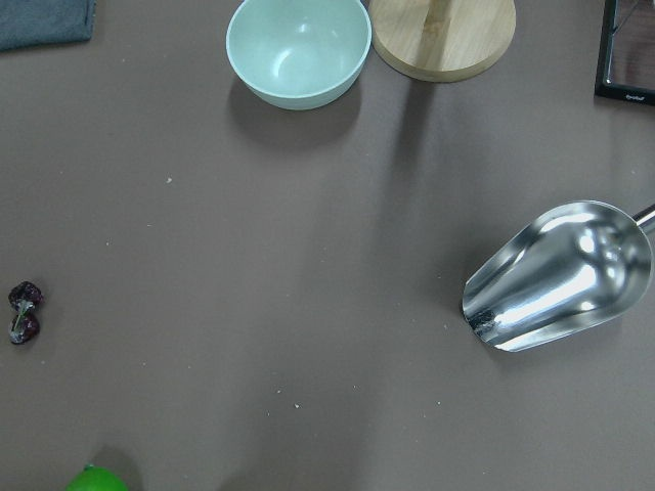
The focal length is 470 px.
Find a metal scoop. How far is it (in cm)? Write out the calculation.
Pixel: (558, 276)
Opposite edges: (542, 214), (584, 330)
Size in pixels = sqrt((584 - 542)^2 + (330 - 214)^2) = 123 px
Physical size: about 9.8 cm
Depth = focal length * physical size / size in pixels = 470 * 9.8 / 123 = 37.4 cm
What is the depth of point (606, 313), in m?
0.38
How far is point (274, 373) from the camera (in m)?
0.41
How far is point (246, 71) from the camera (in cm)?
46.1
